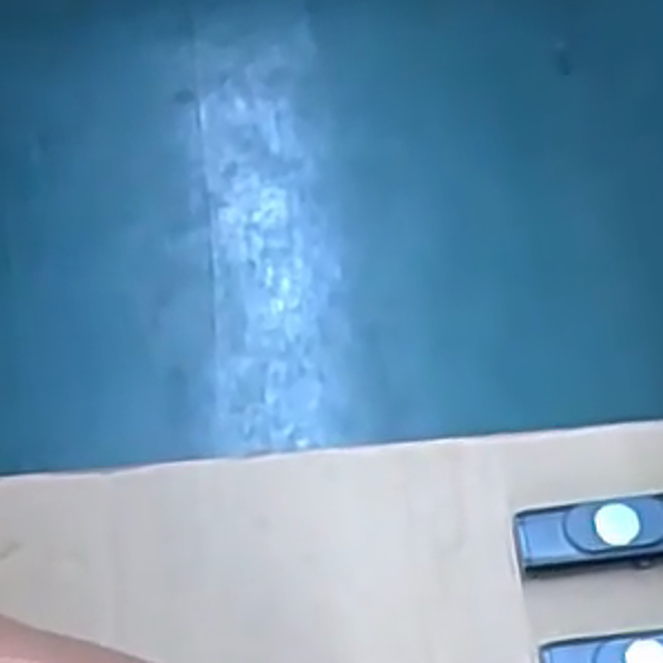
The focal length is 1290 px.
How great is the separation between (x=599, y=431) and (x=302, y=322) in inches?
3.18

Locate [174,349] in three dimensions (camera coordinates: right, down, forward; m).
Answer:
(-0.041, 0.005, 0.338)

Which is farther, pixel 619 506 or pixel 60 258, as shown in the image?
pixel 60 258

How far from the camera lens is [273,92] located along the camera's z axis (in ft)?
1.215

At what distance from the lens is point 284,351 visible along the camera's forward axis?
338 mm

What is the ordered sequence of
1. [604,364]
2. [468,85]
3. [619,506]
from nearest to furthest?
[619,506] → [604,364] → [468,85]

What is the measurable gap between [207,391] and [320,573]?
5.7 cm

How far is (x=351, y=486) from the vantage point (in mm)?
317

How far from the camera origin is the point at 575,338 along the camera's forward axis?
13.14 inches

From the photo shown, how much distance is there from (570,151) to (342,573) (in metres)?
0.134

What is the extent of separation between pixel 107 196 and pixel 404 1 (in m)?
0.103

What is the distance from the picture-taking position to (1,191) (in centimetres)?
36.6

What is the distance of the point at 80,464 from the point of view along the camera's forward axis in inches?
12.67

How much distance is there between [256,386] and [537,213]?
8.9 cm

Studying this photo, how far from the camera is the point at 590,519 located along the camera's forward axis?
11.82 inches

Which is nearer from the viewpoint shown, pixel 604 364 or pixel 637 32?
pixel 604 364

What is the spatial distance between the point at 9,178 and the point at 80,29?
0.166 feet

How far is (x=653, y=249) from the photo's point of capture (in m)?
0.345

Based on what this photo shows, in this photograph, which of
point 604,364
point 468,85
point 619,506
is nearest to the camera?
point 619,506

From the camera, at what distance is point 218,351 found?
0.339 m

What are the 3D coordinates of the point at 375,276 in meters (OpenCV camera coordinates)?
(0.012, -0.015, 0.346)

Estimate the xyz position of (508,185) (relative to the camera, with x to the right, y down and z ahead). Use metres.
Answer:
(0.048, -0.039, 0.356)

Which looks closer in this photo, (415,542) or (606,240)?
(415,542)
